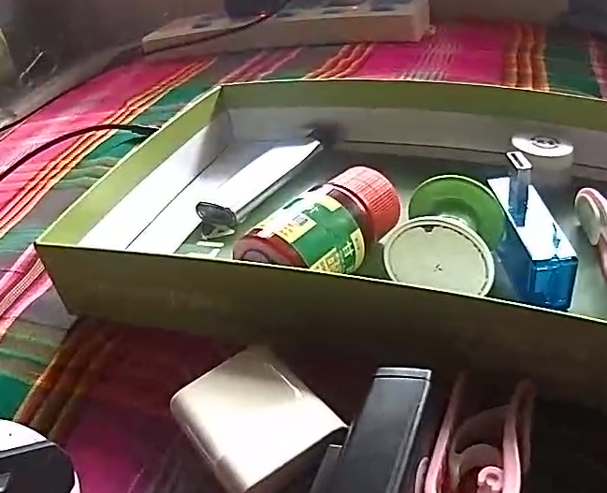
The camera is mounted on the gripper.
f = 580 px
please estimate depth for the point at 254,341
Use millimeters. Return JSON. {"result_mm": 177}
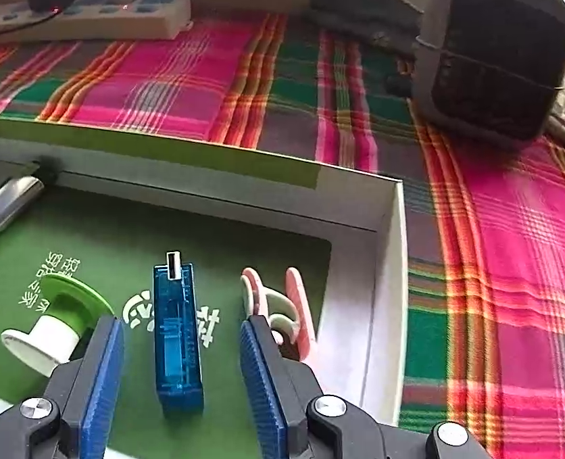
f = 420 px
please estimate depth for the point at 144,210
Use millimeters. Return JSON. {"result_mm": 200}
